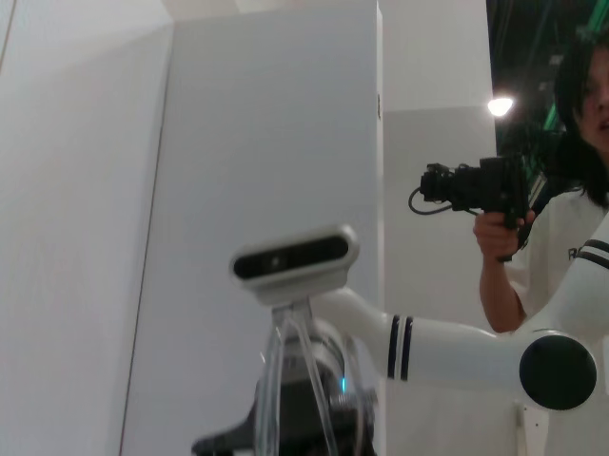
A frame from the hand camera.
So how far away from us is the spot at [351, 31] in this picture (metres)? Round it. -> 1.01 metres
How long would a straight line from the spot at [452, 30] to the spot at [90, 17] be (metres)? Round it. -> 1.67 metres
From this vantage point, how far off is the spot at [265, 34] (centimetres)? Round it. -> 105 centimetres
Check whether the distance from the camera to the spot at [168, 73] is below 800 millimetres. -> no
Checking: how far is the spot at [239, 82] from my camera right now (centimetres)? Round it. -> 102 centimetres
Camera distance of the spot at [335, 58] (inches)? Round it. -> 39 inches
